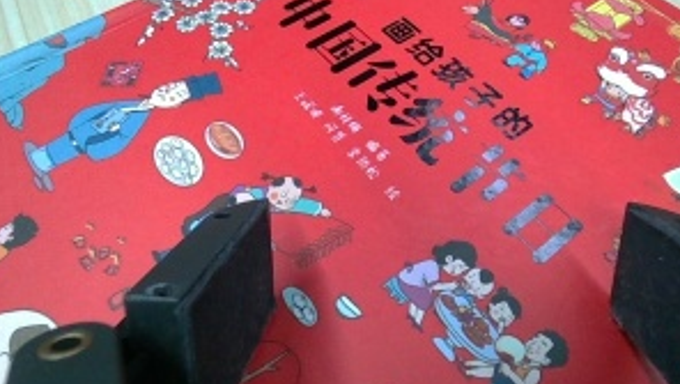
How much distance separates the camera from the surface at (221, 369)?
roughly 72 millimeters
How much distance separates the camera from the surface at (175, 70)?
roughly 148 millimeters
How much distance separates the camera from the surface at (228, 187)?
roughly 126 millimeters
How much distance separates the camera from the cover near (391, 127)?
roughly 131 millimeters
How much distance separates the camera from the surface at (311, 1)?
roughly 159 millimeters
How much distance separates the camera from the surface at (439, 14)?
roughly 152 millimeters
